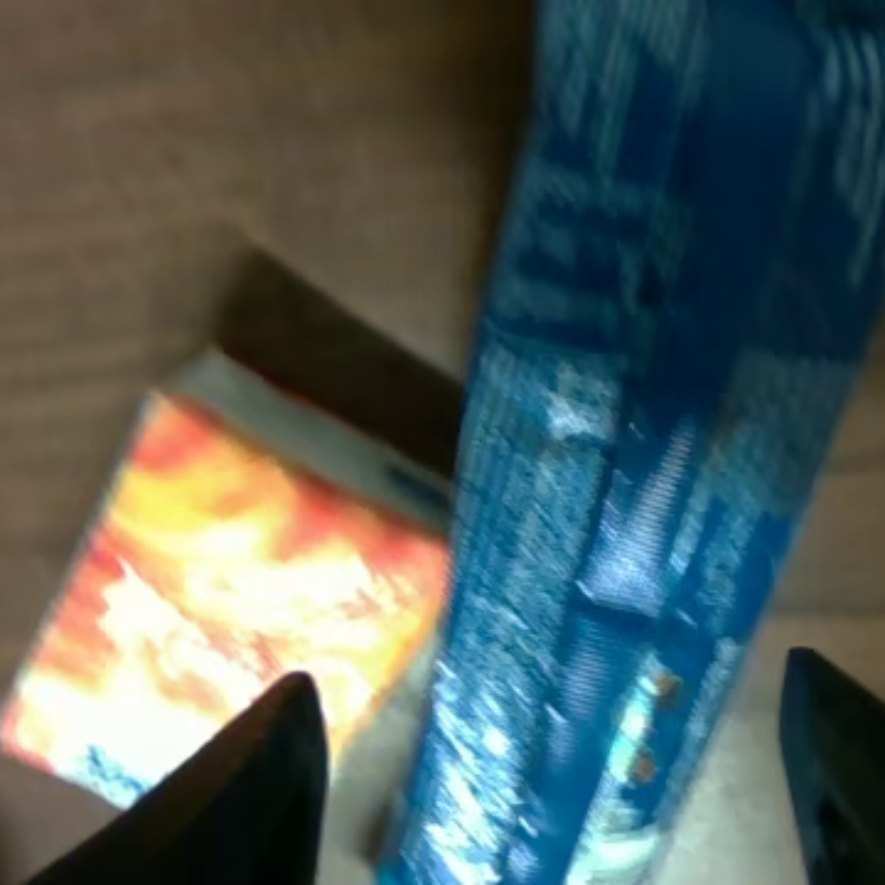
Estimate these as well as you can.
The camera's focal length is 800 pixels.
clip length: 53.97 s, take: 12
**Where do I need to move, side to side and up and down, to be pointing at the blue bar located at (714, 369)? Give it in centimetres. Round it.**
right by 2 / up by 4

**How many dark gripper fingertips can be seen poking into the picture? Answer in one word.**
Two

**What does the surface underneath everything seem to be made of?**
Wood, or something wood-look

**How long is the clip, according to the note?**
The clip is 53.97 s long.

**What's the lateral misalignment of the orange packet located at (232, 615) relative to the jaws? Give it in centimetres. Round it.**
left by 5

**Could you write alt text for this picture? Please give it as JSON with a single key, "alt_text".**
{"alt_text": "Blurry close-up of a long, shiny blue object beside a boxy item with a fiery orange, red and yellow face, with dark gripper tips at the lower edges."}

